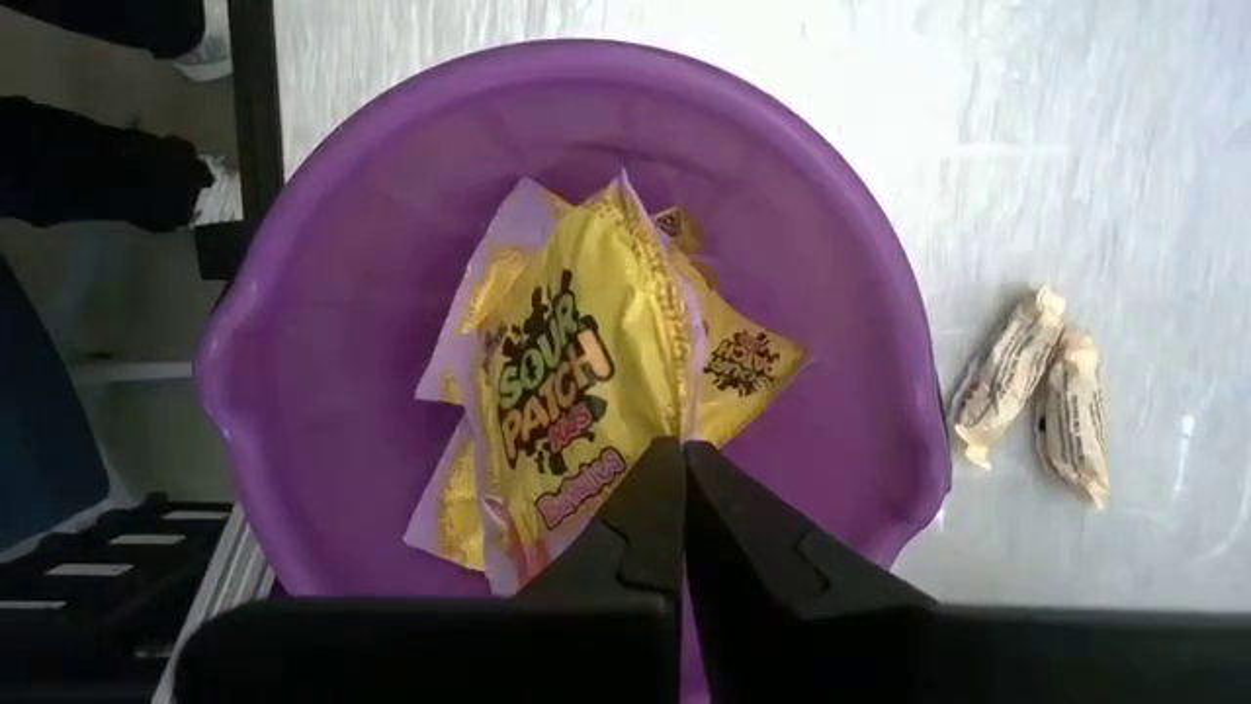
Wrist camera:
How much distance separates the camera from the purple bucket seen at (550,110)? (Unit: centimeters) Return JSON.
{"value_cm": 15.1}

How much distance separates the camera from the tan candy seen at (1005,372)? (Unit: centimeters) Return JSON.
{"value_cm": 26.7}

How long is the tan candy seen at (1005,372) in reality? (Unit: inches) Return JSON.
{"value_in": 2.9}

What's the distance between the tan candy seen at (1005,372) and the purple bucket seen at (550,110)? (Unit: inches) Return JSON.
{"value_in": 8.7}

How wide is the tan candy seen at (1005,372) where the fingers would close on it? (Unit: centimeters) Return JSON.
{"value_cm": 2.5}

